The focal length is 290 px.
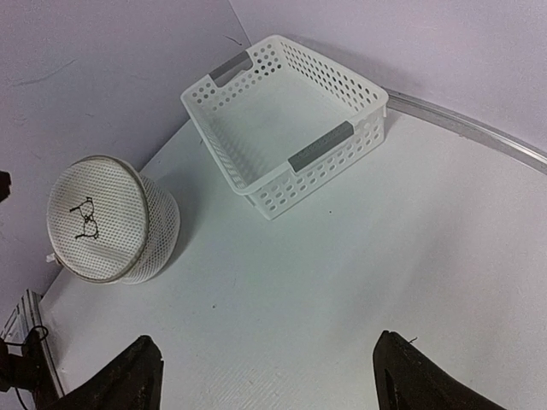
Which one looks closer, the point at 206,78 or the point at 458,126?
the point at 458,126

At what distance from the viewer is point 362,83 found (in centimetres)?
32.7

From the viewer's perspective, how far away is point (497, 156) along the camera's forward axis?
29.2 centimetres

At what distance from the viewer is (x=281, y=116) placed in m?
0.47

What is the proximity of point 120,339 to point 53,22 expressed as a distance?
518mm

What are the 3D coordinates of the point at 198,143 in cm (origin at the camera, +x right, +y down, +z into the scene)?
(-12.5, -11.4, 51.8)

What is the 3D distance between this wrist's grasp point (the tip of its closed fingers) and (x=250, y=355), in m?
0.23

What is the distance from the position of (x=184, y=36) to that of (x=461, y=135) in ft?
1.71

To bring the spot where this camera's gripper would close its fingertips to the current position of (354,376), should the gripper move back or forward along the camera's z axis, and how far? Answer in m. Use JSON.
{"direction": "forward", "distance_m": 0.150}

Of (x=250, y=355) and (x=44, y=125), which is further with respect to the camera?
(x=44, y=125)

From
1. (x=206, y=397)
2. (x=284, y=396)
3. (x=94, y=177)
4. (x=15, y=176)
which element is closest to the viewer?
(x=284, y=396)

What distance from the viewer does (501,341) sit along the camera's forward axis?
0.653ft

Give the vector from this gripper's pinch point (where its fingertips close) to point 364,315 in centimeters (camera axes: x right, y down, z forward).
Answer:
(9.8, 6.0, 17.8)

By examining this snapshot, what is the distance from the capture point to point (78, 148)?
0.46 m

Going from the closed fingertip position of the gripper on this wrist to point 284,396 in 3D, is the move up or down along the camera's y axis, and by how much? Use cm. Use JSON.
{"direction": "down", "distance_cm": 14.5}

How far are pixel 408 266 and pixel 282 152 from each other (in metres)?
0.24

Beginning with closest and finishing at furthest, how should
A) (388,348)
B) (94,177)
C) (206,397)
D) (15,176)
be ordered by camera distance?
1. (388,348)
2. (206,397)
3. (94,177)
4. (15,176)

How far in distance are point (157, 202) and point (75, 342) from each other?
1.001 ft

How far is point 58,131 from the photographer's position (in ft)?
1.37

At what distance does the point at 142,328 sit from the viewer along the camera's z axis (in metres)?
0.36

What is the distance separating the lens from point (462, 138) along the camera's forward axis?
0.33 m

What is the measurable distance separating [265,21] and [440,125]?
0.39 metres

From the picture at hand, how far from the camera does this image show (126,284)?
1.362ft

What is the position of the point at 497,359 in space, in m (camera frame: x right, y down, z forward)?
(0.219, 0.146, 0.192)

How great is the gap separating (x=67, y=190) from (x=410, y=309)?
0.43 metres

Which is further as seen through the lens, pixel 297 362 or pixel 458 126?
pixel 458 126

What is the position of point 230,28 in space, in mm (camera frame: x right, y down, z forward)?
(-81, -386, 558)
